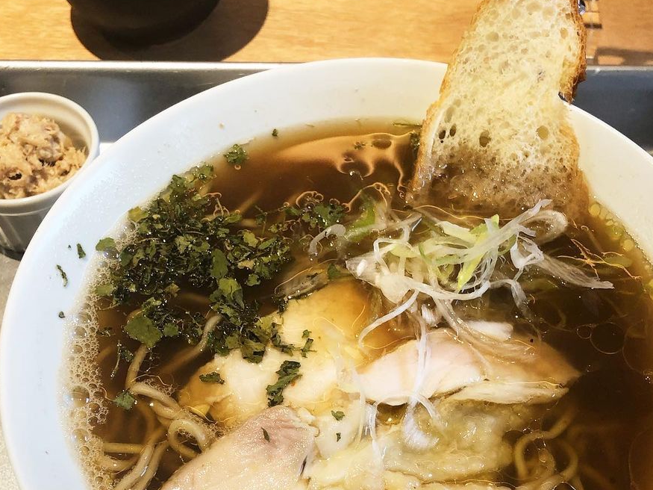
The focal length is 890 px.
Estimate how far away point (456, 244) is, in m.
0.29
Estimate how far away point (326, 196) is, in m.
0.33
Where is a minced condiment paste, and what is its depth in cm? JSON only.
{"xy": [30, 156], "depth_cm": 31.9}
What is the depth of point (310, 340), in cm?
28.8
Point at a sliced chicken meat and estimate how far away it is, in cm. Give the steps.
Position in the image: (316, 364)
Edge pixels: (186, 406), (374, 314)
Size in the image = sqrt((374 - 186)^2 + (406 - 314)^2) = 209 px
Actual size: about 6.7 cm
Distance from the camera = focal length * actual size / size in the image = 890 * 6.7 / 209 = 28.5 cm
